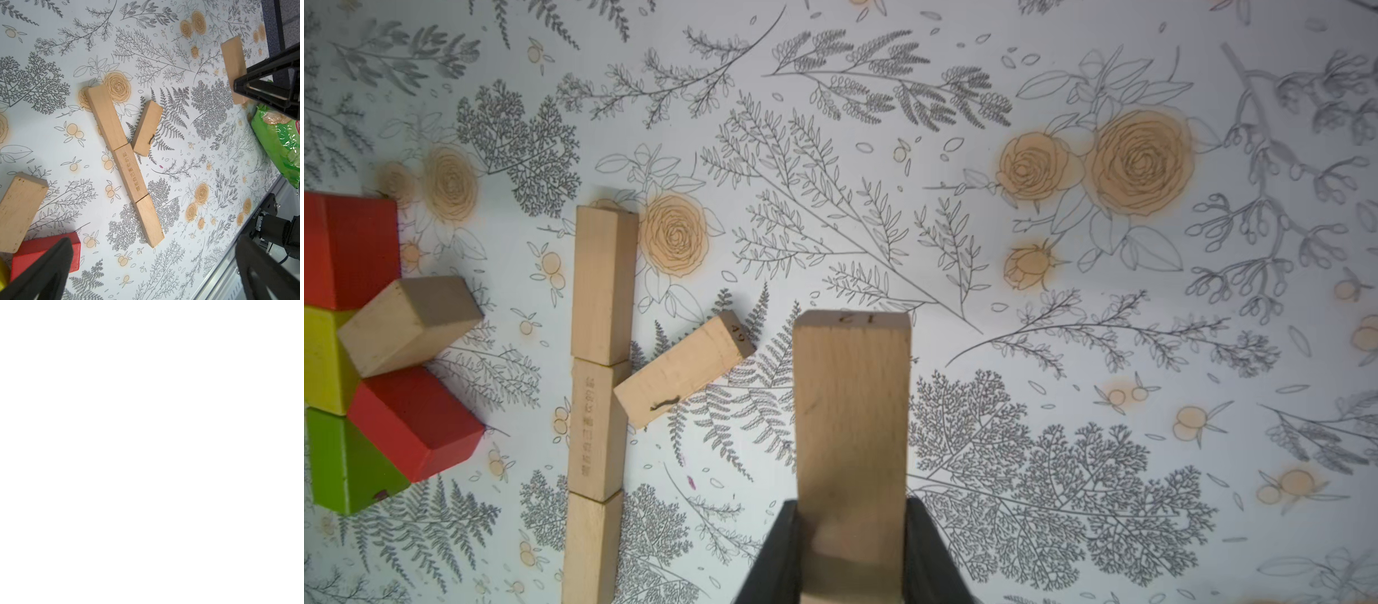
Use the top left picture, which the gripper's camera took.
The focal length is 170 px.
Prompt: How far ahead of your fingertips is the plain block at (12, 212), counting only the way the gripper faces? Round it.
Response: Looks like 5 cm.

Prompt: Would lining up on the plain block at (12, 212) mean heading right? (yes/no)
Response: No

